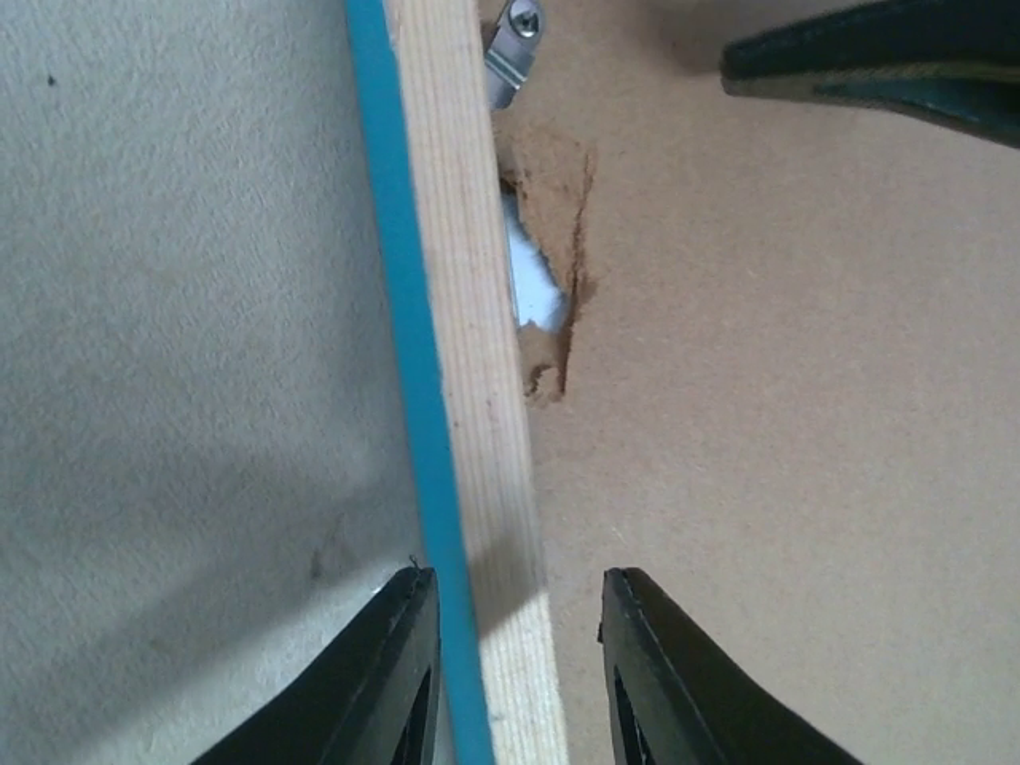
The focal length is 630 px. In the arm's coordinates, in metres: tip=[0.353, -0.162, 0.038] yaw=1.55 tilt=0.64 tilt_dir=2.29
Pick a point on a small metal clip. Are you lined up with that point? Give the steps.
Small metal clip: pixel (504, 59)
Going straight down, the gripper lands at: (507, 595)
Error right in the image ≈ 0.007 m
Error up in the image ≈ 0.091 m
Image right, in the arm's axes = (cos(yaw), sin(yaw)) = (cos(1.55), sin(1.55)) = (0.021, 1.000)
Image up, in the arm's axes = (-sin(yaw), cos(yaw)) = (-1.000, 0.021)
Move = error right × image right + error up × image up = 0.007 × (0.021, 1.000) + 0.091 × (-1.000, 0.021) = (-0.091, 0.009) m
Target = tip + move = (0.353, -0.162) + (-0.091, 0.009) = (0.262, -0.153) m
Length of the move = √((-0.091)² + 0.009²) = 0.091 m
Lined up (within 0.02 m)? 0.091 ≥ 0.02, so no
